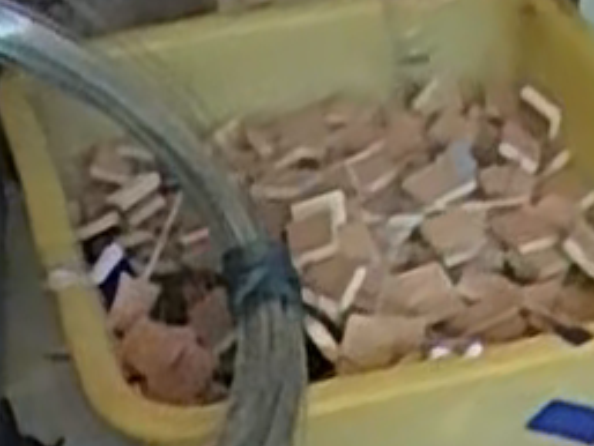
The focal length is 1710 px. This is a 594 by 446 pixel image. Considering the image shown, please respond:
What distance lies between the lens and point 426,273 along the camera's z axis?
0.690 metres

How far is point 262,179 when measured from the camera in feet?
2.473

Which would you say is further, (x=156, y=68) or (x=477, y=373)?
(x=156, y=68)

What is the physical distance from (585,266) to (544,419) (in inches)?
3.16

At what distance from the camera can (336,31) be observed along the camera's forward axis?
32.40 inches

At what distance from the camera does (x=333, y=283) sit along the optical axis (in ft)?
2.225

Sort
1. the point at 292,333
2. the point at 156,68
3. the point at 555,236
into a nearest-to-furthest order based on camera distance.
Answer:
the point at 292,333, the point at 555,236, the point at 156,68

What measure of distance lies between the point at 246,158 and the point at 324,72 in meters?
0.073

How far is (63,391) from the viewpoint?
0.790 m

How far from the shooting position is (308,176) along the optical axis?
752mm

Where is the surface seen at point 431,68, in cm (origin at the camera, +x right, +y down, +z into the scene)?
(6.5, -7.5, 83.5)

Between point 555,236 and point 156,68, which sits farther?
point 156,68

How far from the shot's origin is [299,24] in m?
0.819

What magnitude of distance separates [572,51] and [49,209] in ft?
0.840

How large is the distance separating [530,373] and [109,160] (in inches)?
9.71

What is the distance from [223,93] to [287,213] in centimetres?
12.4

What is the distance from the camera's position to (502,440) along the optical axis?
2.183 ft

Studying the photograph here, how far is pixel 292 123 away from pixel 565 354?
240 millimetres

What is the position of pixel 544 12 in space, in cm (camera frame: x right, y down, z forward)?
(11.9, -10.2, 83.2)

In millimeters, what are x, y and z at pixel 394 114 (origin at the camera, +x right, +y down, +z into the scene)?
(46, -51, 809)

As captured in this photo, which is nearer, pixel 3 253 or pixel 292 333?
pixel 292 333

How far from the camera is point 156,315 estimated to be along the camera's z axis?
0.720 metres

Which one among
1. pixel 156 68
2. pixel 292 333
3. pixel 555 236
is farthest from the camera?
pixel 156 68
